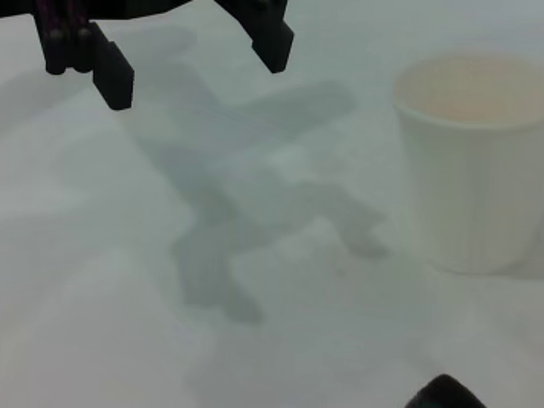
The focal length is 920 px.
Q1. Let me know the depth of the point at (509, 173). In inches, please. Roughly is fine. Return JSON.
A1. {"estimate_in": 15}

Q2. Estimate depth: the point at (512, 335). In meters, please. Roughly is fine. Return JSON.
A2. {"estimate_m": 0.40}

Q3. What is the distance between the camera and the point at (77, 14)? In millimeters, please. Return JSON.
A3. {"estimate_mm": 379}

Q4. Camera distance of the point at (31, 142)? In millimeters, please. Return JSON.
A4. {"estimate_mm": 585}

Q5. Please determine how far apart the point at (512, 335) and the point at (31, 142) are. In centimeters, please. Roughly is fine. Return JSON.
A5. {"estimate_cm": 33}

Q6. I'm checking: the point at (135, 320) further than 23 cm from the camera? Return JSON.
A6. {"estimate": true}

